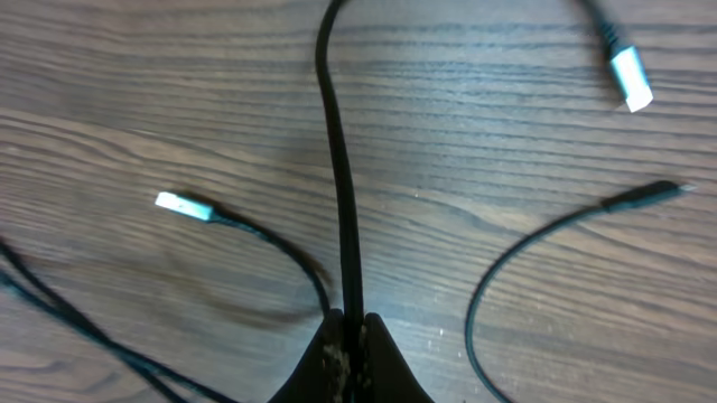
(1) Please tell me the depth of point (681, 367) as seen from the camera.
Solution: Around 21.9 cm
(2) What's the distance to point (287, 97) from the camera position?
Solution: Around 19.3 cm
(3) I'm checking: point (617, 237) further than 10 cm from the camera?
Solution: Yes
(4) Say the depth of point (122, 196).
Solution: Around 21.1 cm
